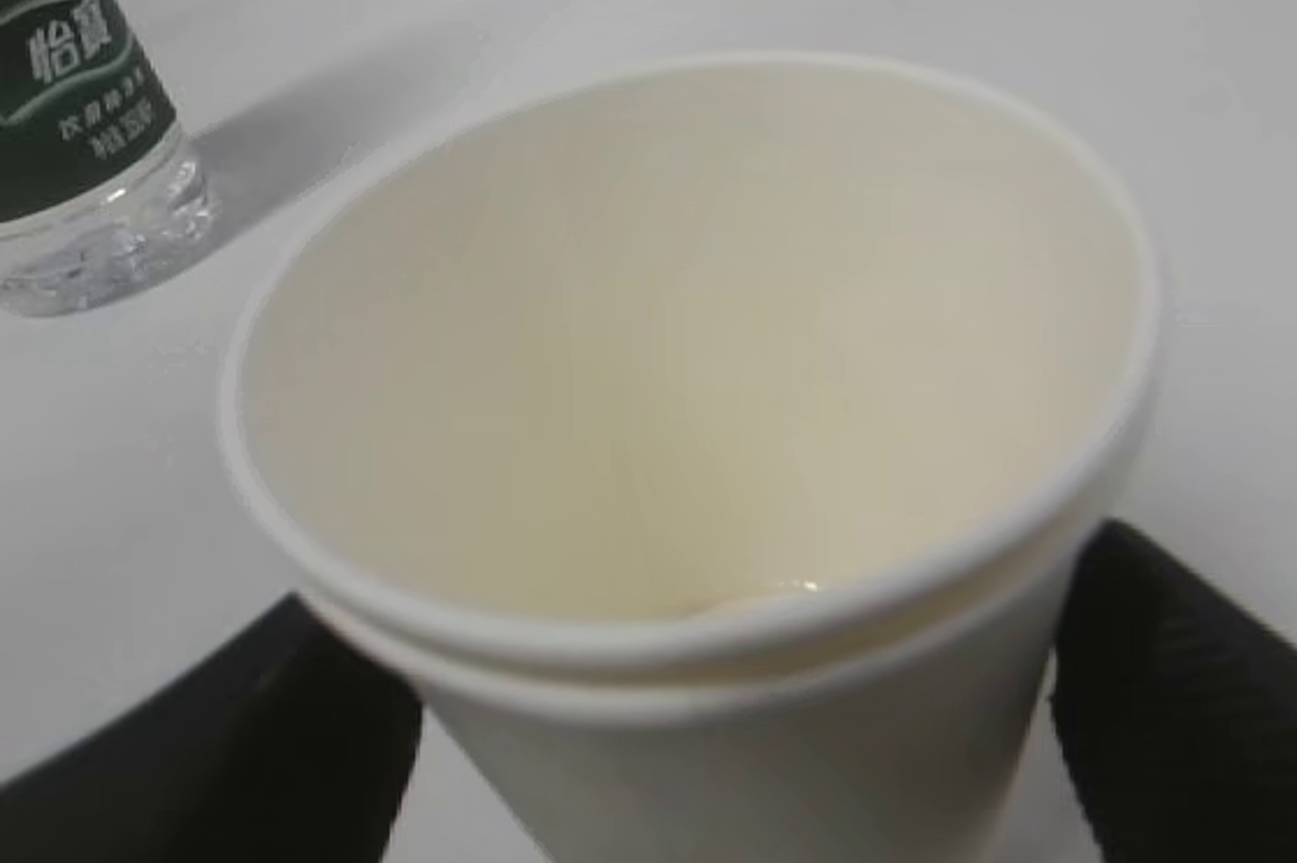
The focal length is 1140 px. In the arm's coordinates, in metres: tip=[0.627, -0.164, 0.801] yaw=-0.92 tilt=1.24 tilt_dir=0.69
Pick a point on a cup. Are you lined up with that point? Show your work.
Cup: at (699, 428)
Where the gripper would land if it went straight down: (765, 774)
Error right in the image ≈ -0.004 m
Error up in the image ≈ 0.024 m
Image right, in the arm's axes = (cos(yaw), sin(yaw)) = (cos(-0.92), sin(-0.92)) = (0.606, -0.796)
Image up, in the arm's axes = (-sin(yaw), cos(yaw)) = (0.796, 0.606)
Move = error right * image right + error up * image up = -0.004 * (0.606, -0.796) + 0.024 * (0.796, 0.606) = (0.017, 0.018) m
New position = tip + move = (0.627, -0.164) + (0.017, 0.018) = (0.644, -0.146) m
Length of the move = sqrt(0.017^2 + 0.018^2) = 0.025 m
Lined up (within 0.02 m)? 0.025 >= 0.02, so no
